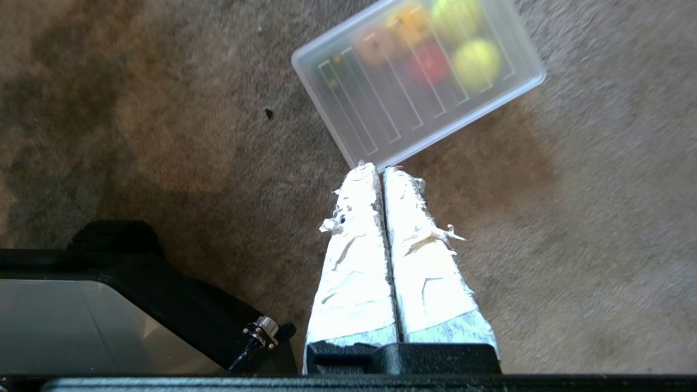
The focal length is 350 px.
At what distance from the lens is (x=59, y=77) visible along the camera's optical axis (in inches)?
20.41

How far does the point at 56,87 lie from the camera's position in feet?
1.71

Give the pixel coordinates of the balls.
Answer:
[476,62]

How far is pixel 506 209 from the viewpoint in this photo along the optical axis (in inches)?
21.16

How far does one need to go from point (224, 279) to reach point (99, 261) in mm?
253

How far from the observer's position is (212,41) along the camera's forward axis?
508 mm

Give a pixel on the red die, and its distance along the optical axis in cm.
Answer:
(430,62), 45.3 cm

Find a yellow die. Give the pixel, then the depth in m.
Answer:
[408, 22], 0.449 m

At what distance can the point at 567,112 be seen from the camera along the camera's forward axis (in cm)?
51.8

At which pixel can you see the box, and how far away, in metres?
(327,106), 0.446 metres

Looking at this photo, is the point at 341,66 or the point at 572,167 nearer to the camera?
the point at 341,66

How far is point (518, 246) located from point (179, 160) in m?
0.54

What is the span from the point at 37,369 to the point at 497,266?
0.57m

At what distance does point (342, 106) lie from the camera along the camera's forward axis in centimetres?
45.0

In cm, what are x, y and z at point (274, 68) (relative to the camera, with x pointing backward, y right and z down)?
(-51.2, -11.0, -19.0)

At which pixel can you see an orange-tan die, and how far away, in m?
(375, 46), 0.452 m

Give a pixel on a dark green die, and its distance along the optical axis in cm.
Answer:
[335, 74], 45.0 cm

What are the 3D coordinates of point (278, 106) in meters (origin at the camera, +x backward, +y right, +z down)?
(-0.520, -0.105, -0.135)

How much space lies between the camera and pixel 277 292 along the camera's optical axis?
1.843 feet

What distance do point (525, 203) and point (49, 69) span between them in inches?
29.31

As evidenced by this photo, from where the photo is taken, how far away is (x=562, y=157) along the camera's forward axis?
1.728ft

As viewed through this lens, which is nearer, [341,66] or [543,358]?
[341,66]

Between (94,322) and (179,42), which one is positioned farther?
(179,42)
